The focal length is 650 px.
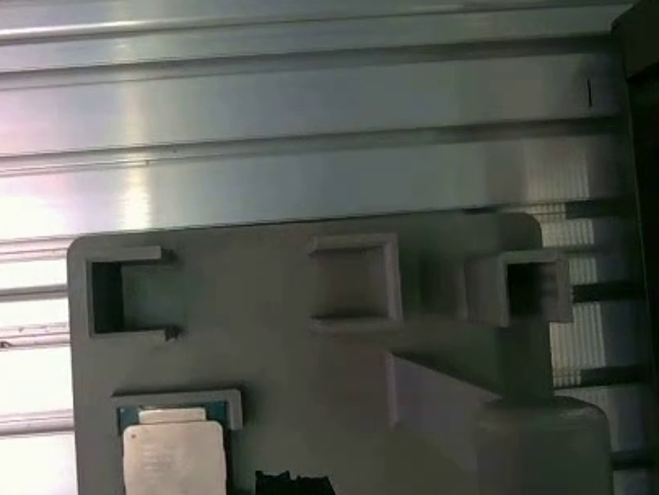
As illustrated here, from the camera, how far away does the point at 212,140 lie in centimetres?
29.6

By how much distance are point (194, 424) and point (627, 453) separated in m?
0.20

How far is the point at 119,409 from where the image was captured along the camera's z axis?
0.27 m

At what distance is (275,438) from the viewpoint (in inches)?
11.29

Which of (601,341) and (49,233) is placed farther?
(601,341)

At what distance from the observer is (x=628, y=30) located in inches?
11.91

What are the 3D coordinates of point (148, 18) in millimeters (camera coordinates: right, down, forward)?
(-85, -107, 295)

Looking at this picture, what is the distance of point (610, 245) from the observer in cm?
32.0

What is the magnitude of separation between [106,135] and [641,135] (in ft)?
0.80

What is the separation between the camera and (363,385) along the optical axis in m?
0.29

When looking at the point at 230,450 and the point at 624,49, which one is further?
the point at 624,49

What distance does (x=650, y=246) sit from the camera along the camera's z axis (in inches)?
11.94

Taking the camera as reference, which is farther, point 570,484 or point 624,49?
point 624,49

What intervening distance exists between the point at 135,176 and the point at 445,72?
153 mm

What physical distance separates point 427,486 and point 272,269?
12.1 cm

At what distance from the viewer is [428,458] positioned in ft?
0.97

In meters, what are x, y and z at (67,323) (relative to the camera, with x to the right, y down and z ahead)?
(-0.120, 0.035, 0.283)
